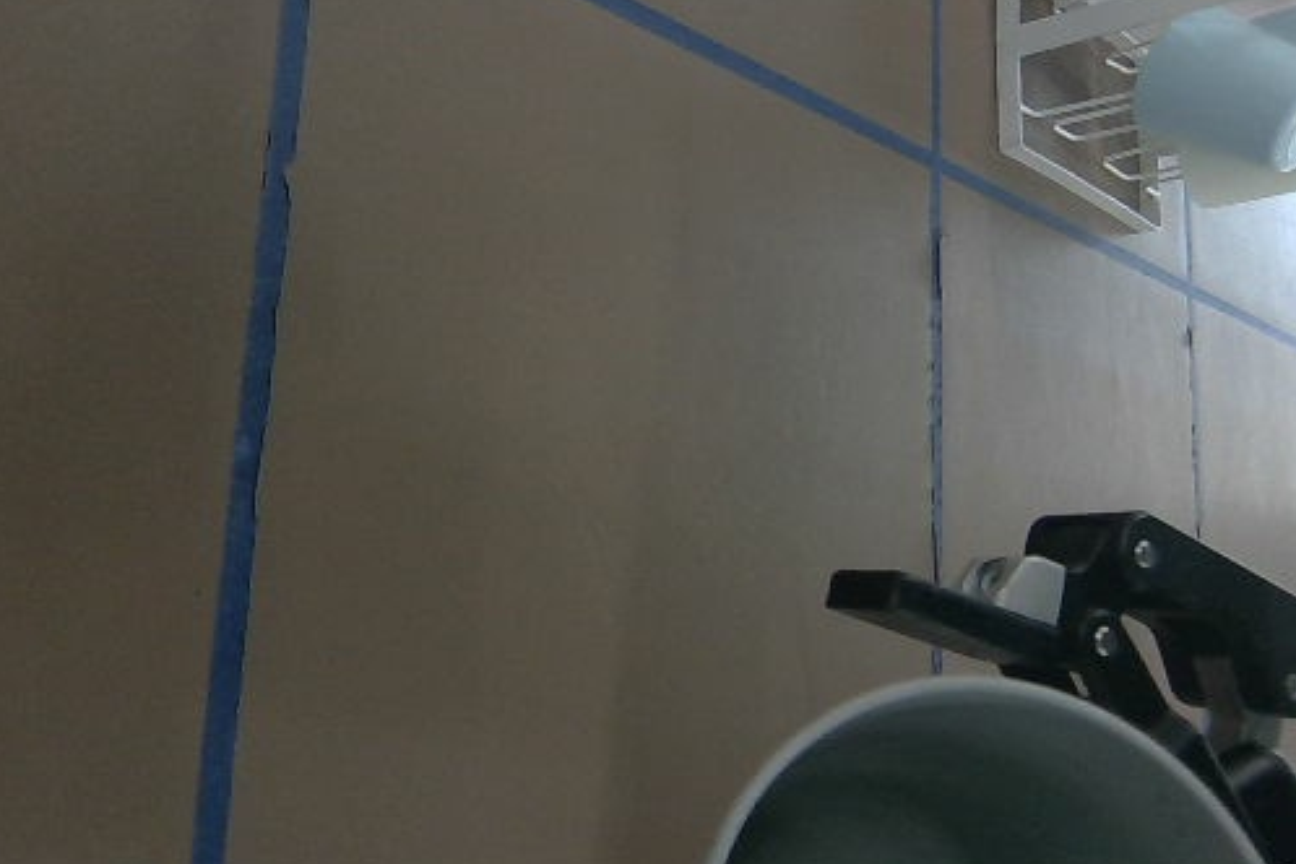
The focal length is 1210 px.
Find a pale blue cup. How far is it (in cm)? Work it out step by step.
Position in the image: (1229, 89)
Endpoints: (1214, 149), (1266, 32)
Apparent size = √((1266 − 1214)² + (149 − 32)²) = 128 px
True size ≈ 6.8 cm
Depth = focal length × true size / apparent size = 1210 × 6.8 / 128 = 64.3 cm
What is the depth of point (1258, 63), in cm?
65.6
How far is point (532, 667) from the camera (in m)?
0.41
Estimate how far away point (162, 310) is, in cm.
32.4
